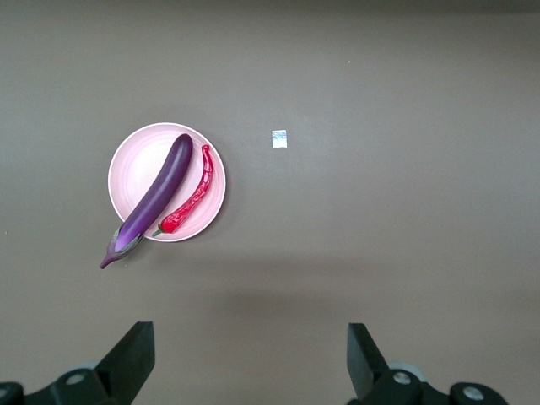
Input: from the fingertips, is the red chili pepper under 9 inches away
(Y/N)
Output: N
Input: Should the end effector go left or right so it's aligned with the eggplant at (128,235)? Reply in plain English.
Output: left
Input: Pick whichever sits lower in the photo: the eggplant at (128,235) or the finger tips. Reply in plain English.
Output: The finger tips are lower in the photo.
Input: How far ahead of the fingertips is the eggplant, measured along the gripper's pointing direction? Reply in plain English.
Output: Still 13.7 inches.
